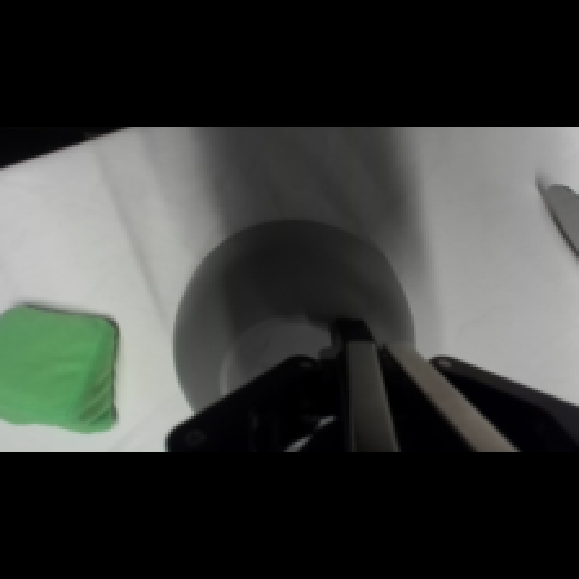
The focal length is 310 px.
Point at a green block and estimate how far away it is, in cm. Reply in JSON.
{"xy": [58, 368], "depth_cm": 21.0}
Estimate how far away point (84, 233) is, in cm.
22.0
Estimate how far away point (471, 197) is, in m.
0.211
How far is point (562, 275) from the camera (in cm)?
22.4
